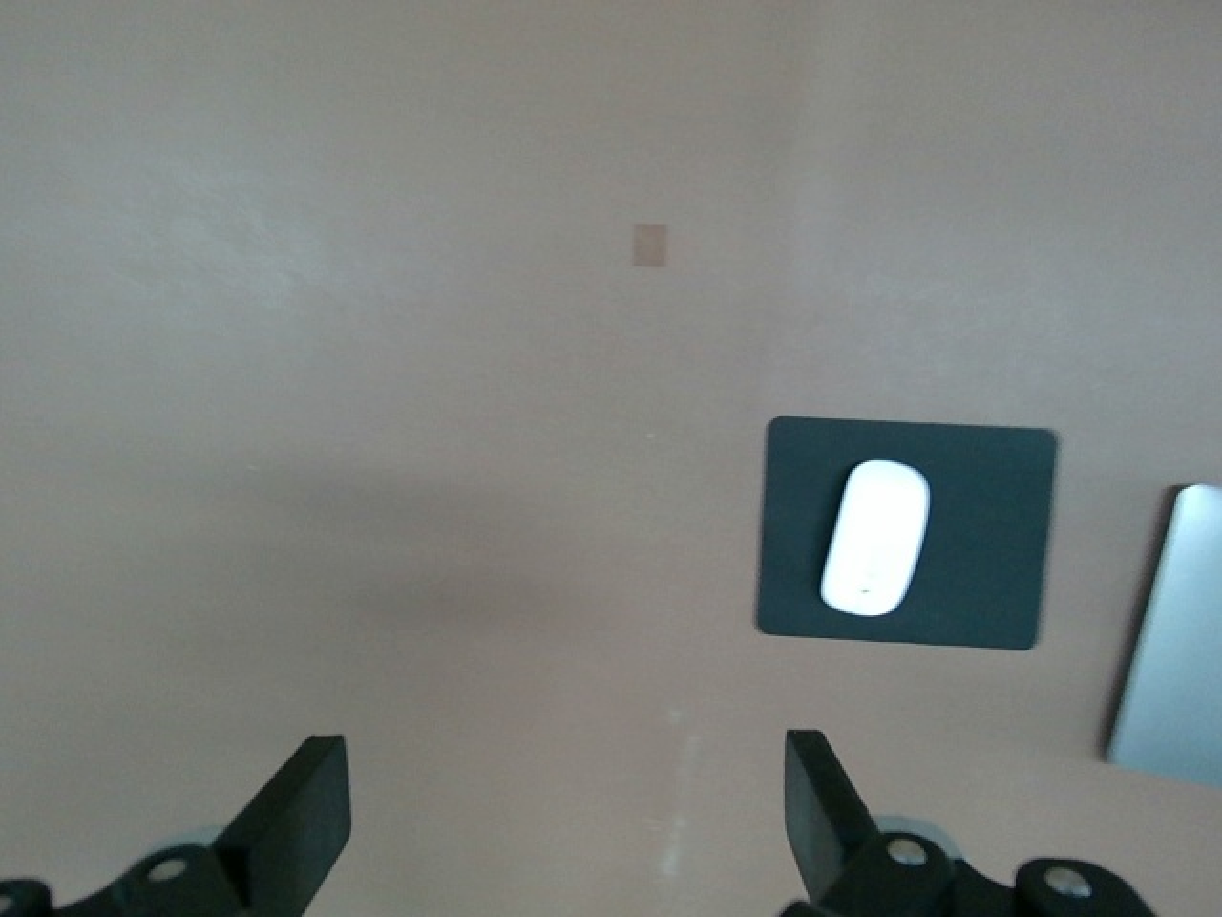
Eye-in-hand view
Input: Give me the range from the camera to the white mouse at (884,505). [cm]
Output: 51.9cm
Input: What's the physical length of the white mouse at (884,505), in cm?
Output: 11.0cm
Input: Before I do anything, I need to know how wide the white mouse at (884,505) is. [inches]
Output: 2.4in
